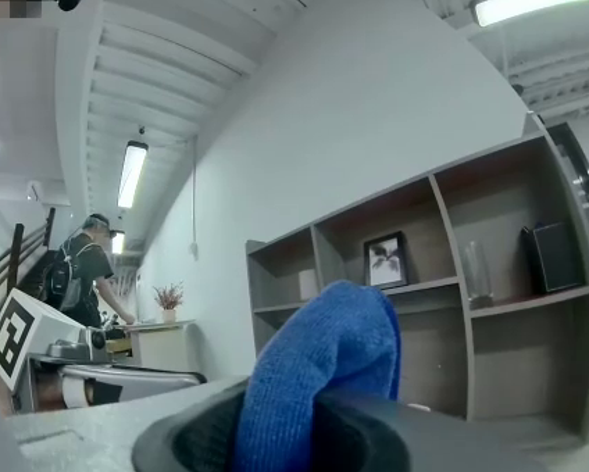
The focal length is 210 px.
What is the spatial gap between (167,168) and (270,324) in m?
2.577

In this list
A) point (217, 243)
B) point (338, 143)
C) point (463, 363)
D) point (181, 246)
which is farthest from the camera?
point (181, 246)

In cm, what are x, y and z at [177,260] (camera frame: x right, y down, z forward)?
(-121.6, 22.3, 196.9)

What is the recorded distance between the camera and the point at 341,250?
0.650 metres

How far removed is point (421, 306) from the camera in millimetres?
455

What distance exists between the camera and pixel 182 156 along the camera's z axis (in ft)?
7.528

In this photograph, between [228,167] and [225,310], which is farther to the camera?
[228,167]

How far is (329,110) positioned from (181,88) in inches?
60.66

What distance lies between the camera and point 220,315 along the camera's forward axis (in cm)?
121.6

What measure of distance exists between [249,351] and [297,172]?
0.917 m

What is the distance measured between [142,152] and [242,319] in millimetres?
1782

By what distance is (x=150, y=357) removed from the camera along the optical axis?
92.5 cm

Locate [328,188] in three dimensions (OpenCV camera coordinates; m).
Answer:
(0.126, -0.179, 0.784)

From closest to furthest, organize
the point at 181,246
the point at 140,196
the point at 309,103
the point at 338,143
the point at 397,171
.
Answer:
the point at 397,171
the point at 338,143
the point at 309,103
the point at 181,246
the point at 140,196

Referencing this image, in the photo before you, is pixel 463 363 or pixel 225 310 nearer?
pixel 463 363

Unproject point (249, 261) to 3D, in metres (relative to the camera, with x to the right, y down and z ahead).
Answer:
(-0.168, 0.094, 0.762)

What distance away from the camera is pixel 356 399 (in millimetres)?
68

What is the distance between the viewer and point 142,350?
35.96 inches

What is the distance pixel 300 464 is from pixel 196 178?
2.106m

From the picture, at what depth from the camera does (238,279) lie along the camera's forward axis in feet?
3.698

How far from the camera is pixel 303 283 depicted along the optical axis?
60.7 centimetres

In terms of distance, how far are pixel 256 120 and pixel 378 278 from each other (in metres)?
1.183

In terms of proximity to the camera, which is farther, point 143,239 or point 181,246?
point 143,239
